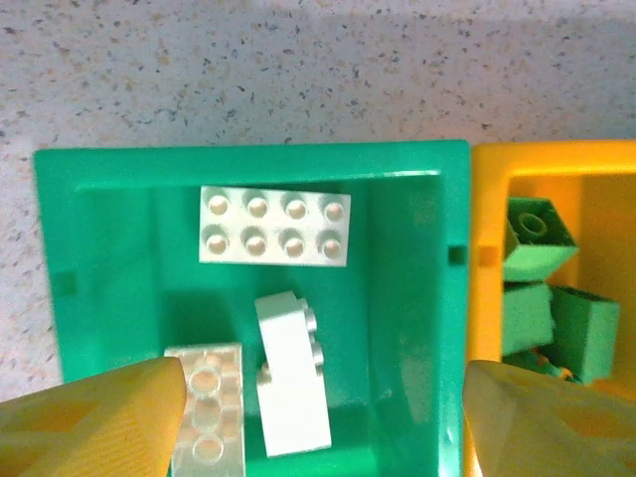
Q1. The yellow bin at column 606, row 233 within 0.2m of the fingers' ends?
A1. Yes.

